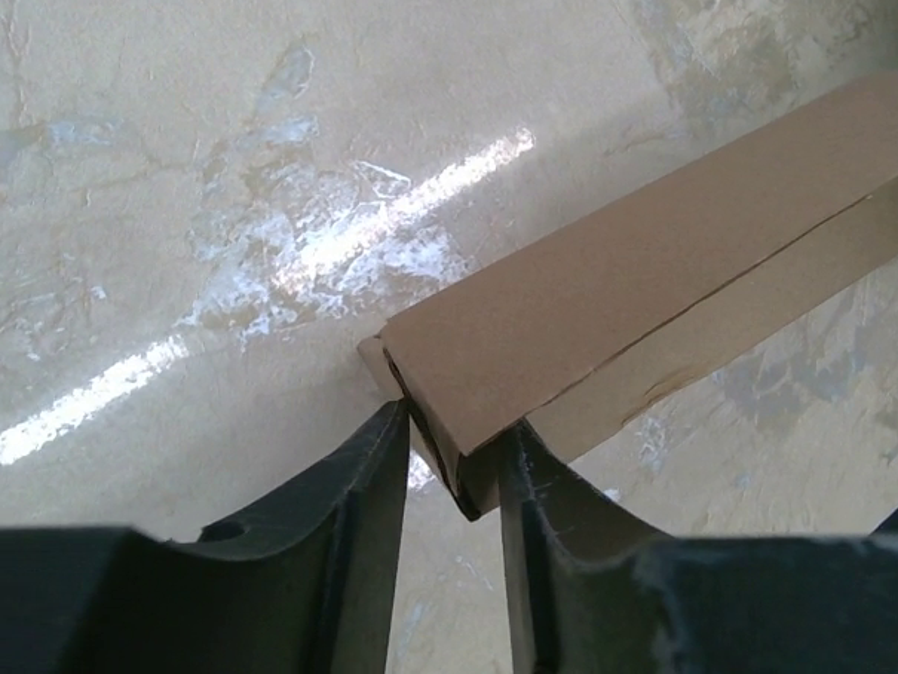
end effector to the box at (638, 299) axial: 13 mm
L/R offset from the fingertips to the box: 44 mm right
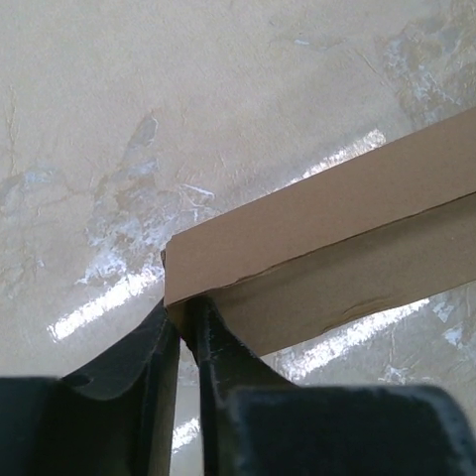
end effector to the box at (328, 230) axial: 9 mm
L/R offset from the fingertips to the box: 48 mm right
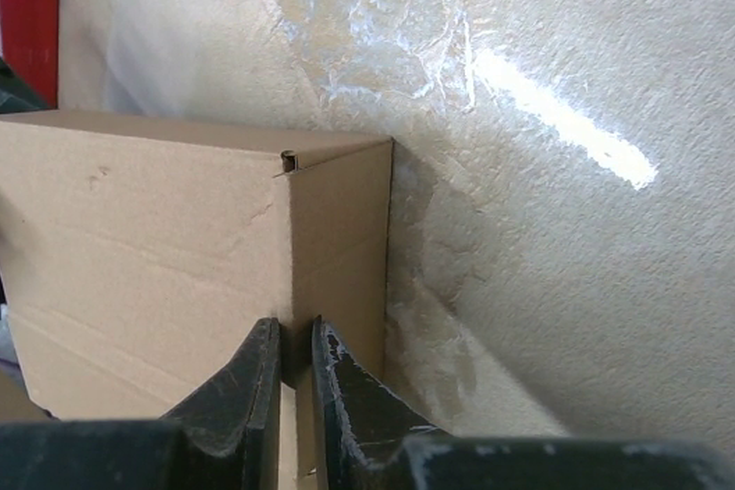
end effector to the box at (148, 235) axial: 35 mm
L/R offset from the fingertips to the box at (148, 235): 48 mm left
